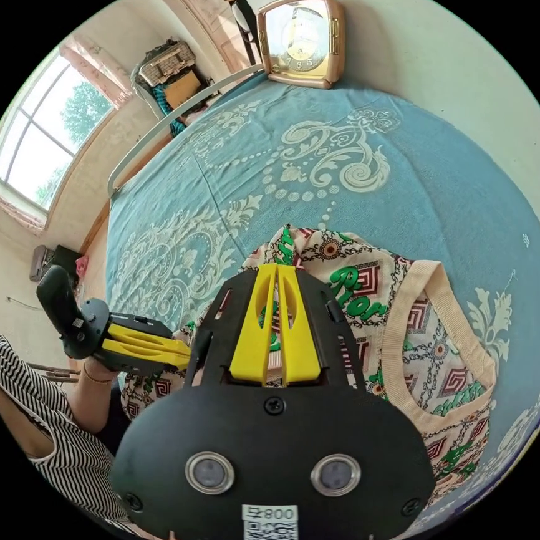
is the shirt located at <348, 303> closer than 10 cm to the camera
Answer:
no
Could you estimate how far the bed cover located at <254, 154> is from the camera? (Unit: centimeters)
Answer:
about 36.7 cm
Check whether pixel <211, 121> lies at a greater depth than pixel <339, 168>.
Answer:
yes
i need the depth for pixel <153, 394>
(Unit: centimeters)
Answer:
about 26.1 cm
